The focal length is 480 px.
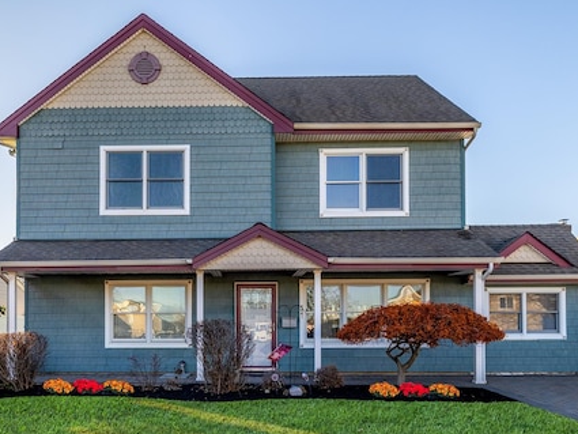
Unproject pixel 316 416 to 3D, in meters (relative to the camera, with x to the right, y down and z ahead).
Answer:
(0.41, 3.07, 7.22)

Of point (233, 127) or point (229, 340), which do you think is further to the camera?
point (233, 127)

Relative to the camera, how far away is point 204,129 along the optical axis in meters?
12.0

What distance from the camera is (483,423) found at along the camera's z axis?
6996 mm

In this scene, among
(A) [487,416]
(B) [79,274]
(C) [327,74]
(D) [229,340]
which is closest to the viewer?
(A) [487,416]

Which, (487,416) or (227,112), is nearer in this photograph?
(487,416)

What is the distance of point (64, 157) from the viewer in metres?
11.9

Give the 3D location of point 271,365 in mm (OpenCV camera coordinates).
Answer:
(-442, 3663, 11644)

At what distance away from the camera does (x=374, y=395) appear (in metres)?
8.77

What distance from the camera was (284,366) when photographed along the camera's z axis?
38.4 feet

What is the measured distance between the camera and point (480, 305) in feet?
35.4

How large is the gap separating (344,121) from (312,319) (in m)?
4.98

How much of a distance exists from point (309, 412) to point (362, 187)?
6.52 m

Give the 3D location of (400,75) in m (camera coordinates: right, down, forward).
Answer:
(3.59, -4.55, 15.97)

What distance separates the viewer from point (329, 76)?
51.7 feet

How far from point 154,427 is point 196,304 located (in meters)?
4.96

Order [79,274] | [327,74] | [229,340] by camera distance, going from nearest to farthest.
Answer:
[229,340] → [79,274] → [327,74]

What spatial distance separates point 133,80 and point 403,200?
7.41 m

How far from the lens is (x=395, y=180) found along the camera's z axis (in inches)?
494

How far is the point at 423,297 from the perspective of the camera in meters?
12.3

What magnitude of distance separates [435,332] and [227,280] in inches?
206

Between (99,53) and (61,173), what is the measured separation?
309cm

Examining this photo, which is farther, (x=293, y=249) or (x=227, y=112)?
(x=227, y=112)
